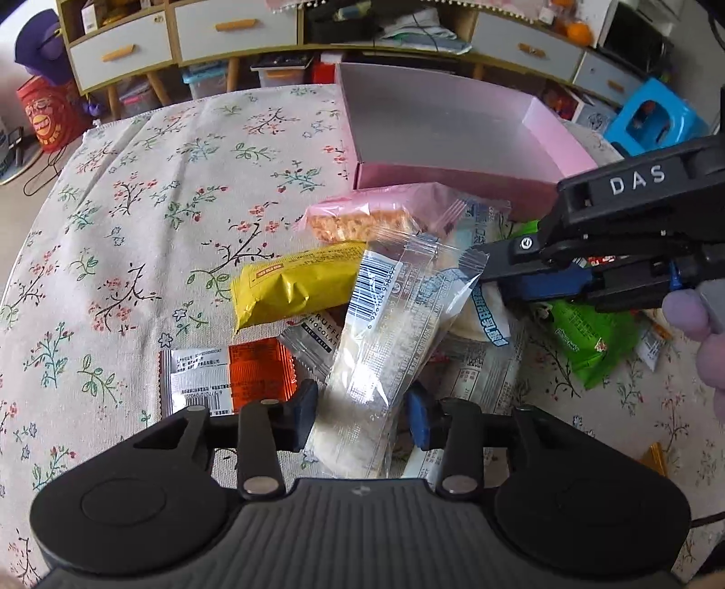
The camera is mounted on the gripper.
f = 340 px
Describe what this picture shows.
A black gripper holds a clear-wrapped, pale snack above a pile of colourful packets, with an open pink box behind them and part of another black device at the right.
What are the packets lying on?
A white cloth with a floral pattern
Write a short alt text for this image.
A black gripper picks up a wrapped snack from a pile of packets near a pink box.
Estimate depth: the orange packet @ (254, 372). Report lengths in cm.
16.2cm
